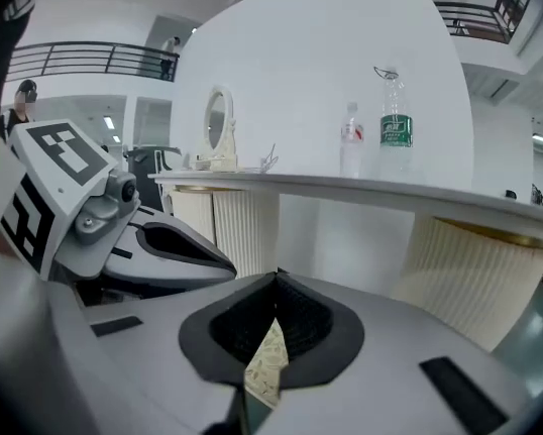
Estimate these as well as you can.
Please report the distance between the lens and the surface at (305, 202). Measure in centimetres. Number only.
83.2
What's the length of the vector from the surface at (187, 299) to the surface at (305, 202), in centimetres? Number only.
80.5
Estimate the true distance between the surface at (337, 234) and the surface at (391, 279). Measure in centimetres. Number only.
34.4
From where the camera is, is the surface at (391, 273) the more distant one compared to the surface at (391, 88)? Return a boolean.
True
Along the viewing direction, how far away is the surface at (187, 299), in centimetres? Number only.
7.1
